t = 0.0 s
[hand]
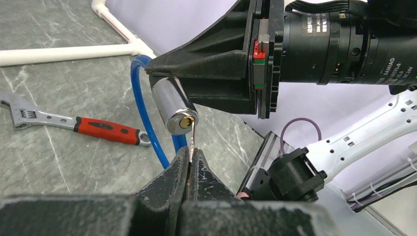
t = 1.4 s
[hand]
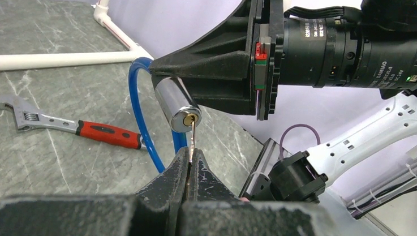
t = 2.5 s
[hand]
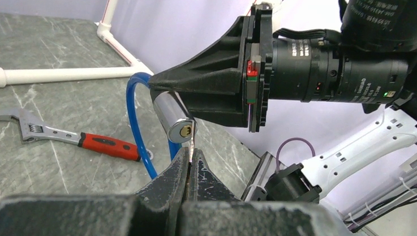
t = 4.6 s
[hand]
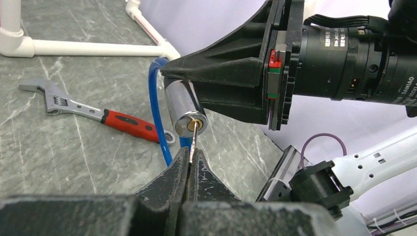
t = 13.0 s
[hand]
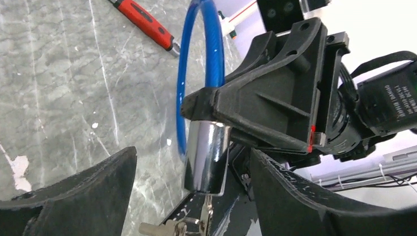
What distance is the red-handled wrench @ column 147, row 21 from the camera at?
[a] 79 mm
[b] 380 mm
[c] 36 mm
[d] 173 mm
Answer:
[b]
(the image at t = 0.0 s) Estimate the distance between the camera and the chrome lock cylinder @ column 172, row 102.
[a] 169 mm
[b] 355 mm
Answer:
[a]
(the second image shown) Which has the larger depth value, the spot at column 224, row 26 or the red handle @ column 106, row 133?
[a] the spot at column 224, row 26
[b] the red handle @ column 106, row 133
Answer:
[b]
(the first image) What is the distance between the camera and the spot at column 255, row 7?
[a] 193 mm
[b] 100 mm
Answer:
[a]
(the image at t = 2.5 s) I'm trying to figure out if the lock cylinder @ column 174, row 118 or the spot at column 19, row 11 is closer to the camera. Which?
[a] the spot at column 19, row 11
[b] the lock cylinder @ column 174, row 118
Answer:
[b]
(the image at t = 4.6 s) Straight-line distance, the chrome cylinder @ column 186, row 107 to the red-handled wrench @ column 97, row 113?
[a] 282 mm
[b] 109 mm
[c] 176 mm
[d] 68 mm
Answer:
[a]
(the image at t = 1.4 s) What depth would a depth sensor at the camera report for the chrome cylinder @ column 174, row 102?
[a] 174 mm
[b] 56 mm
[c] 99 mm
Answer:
[a]
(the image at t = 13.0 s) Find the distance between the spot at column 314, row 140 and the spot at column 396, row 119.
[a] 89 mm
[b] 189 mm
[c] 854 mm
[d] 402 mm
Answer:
[a]
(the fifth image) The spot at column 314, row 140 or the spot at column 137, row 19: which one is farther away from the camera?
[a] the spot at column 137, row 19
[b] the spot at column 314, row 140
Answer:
[a]
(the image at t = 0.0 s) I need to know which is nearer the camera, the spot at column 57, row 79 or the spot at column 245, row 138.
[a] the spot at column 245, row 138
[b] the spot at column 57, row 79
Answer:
[b]
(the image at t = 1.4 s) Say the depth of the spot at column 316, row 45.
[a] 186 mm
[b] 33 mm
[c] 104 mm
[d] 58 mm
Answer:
[a]
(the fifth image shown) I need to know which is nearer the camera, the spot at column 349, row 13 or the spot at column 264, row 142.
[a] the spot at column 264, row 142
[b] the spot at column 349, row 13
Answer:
[a]
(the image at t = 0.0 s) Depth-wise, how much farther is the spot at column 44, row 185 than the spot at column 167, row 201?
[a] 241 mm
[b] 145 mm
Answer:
[a]
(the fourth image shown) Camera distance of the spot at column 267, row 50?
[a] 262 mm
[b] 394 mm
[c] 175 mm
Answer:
[c]
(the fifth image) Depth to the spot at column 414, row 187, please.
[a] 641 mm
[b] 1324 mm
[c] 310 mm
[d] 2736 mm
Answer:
[a]
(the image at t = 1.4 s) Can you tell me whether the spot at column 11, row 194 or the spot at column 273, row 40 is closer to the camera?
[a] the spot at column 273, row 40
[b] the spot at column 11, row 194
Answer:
[a]
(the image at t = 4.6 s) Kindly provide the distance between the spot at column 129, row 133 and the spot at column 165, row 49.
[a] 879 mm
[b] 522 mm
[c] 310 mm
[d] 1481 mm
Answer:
[c]
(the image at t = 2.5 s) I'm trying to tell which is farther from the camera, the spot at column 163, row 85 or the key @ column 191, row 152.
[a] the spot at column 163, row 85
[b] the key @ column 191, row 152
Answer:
[a]
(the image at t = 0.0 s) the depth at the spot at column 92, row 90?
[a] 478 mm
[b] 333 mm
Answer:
[a]
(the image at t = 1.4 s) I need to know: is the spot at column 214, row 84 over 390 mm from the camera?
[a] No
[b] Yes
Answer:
[a]
